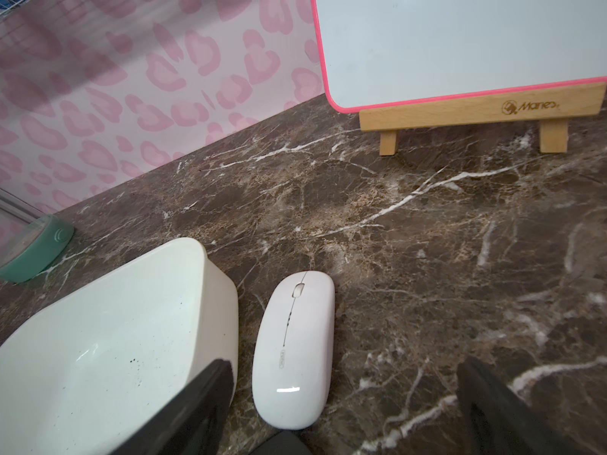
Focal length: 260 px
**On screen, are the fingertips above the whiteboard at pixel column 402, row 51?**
no

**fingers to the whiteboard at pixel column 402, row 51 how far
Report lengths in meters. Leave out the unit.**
0.260

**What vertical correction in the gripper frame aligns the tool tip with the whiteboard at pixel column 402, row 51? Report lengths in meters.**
0.120 up

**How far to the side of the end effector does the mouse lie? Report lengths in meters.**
0.034 to the left

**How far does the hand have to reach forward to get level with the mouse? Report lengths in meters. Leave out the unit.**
0.064

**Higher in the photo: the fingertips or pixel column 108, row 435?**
the fingertips

